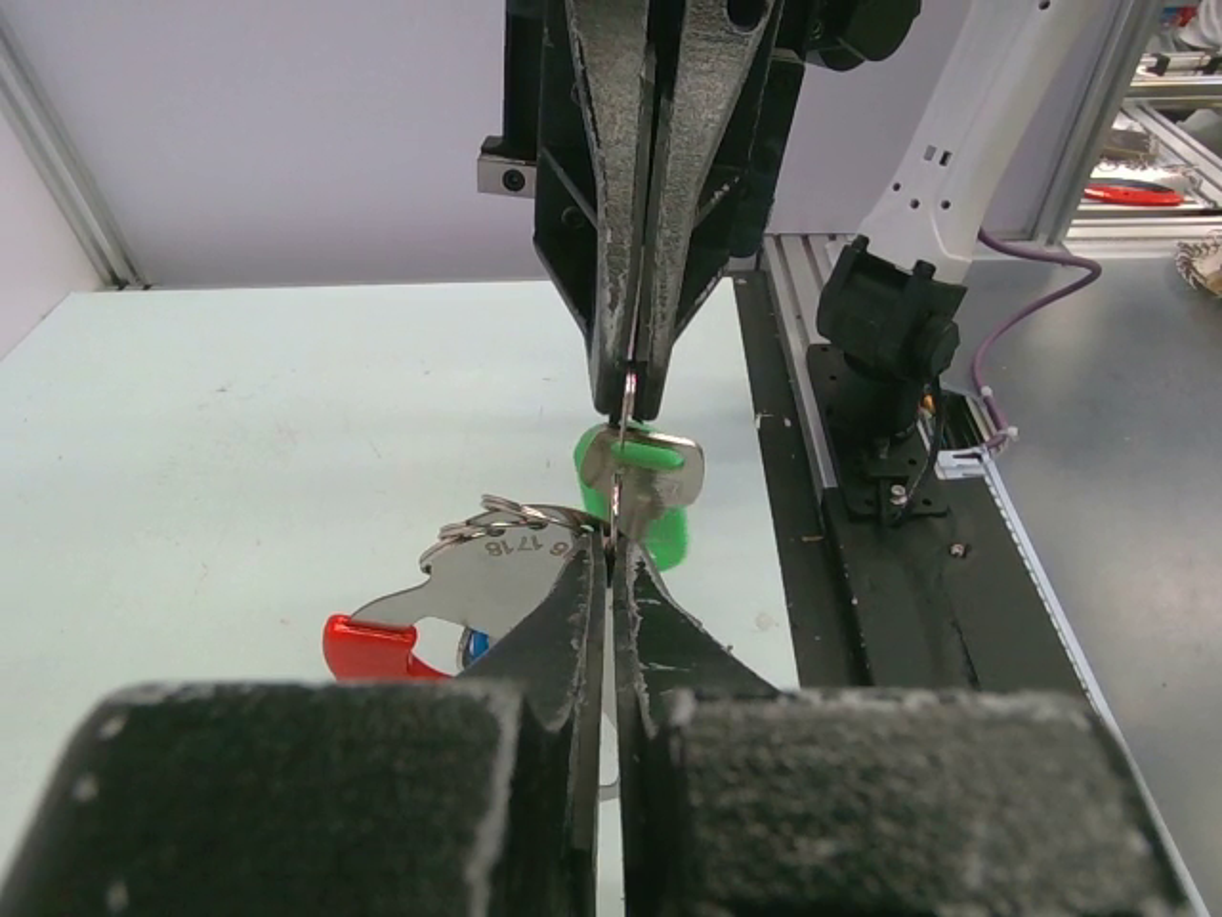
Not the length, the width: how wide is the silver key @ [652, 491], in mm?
20 mm.
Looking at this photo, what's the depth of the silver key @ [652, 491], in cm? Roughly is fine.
16 cm.
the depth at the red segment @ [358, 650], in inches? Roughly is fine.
7 in.
